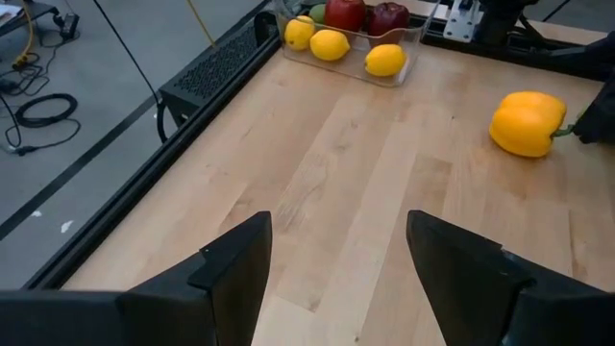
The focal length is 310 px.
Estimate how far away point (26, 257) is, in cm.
124.5
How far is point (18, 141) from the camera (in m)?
1.638
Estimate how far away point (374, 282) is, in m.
0.325
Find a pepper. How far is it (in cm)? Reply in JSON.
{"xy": [530, 113], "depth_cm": 38.6}
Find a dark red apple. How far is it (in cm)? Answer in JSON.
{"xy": [389, 15], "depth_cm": 51.9}
